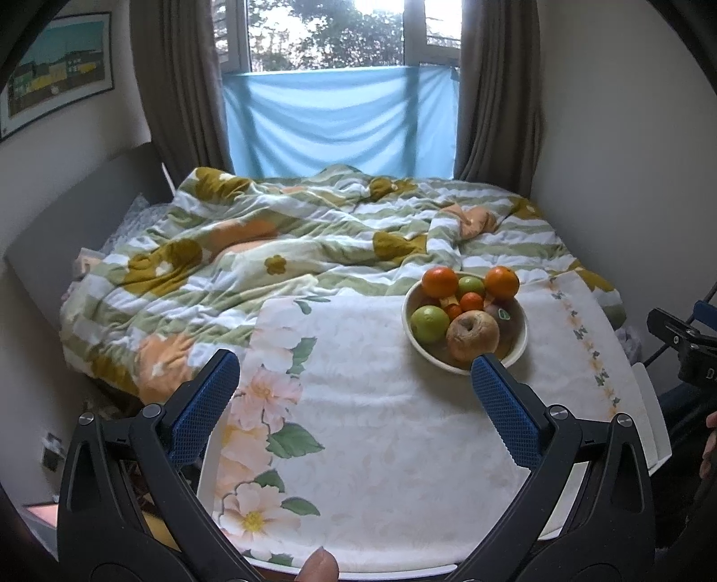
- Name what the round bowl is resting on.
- The table with the floral cloth
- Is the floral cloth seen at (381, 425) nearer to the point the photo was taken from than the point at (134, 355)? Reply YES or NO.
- YES
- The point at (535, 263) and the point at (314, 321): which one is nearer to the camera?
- The point at (314, 321)
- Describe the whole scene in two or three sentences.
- A small bedroom has a bed with a rumpled, striped and flower-patterned cover beneath a window with dark curtains and a light blue cloth across its lower part. In front of the bed is a table with a pale floral cloth, holding a bowl of mixed fruit. Two black gripper fingers with blue pads reach in from the bottom of the view.
